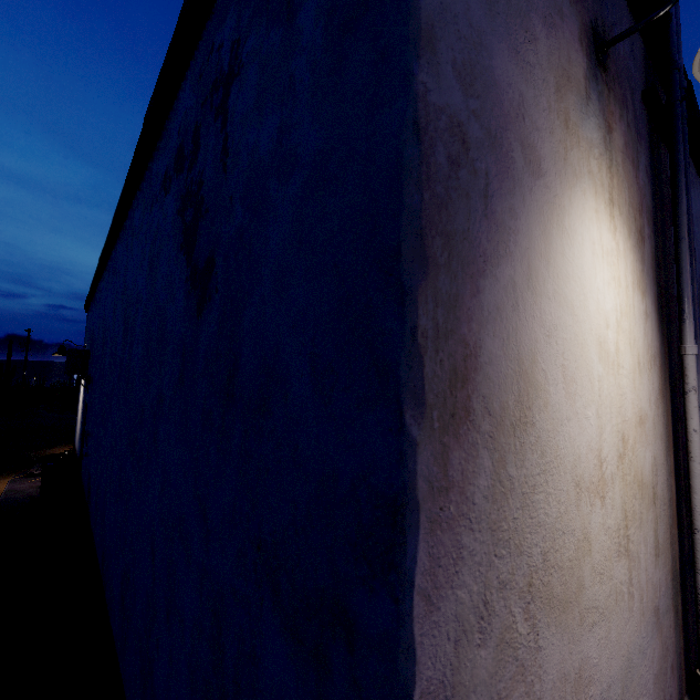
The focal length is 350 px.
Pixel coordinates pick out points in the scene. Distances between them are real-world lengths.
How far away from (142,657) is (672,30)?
4.61 meters

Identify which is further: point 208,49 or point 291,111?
point 208,49

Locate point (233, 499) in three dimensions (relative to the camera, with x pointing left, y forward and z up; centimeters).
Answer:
(38, 117, -49)

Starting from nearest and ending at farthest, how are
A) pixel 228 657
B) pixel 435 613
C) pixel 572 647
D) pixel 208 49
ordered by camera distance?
pixel 435 613 → pixel 572 647 → pixel 228 657 → pixel 208 49

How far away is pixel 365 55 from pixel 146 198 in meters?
3.20

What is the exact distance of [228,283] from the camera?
1.38 metres

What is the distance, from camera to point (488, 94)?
2.83ft

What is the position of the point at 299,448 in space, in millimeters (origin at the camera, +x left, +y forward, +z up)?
(127, 886, -247)

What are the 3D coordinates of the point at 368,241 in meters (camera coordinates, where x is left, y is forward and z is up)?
(-0.04, 0.74, 0.23)

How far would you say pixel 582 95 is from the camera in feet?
4.30

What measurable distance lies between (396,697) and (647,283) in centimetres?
208

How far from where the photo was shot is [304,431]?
87 cm

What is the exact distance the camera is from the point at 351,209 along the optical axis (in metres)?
0.80

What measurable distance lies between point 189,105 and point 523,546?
9.06 ft

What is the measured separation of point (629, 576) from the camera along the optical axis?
1.35 metres

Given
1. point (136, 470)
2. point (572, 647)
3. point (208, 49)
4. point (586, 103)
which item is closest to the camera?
point (572, 647)

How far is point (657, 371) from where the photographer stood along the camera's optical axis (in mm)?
1827

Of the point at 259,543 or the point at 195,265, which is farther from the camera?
the point at 195,265

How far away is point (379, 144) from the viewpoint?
74cm

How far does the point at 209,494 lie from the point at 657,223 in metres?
2.71

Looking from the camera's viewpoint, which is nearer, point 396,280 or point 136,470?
point 396,280

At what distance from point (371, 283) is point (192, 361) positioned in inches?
48.9

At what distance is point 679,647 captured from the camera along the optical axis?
70.9 inches
